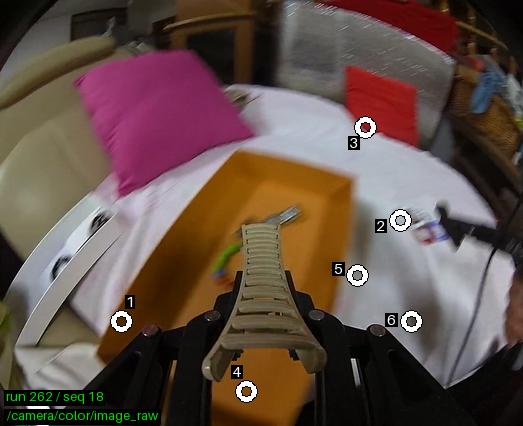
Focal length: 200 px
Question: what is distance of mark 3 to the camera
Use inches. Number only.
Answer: 29.5

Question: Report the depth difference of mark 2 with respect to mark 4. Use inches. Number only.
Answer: 6.7

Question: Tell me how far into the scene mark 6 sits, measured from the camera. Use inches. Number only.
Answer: 7.6

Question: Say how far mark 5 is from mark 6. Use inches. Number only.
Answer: 4.5

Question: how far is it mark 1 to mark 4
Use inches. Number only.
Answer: 6.1

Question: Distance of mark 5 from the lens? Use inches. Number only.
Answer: 9.6

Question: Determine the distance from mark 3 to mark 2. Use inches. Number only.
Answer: 23.9

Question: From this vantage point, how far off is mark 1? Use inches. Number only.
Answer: 6.2

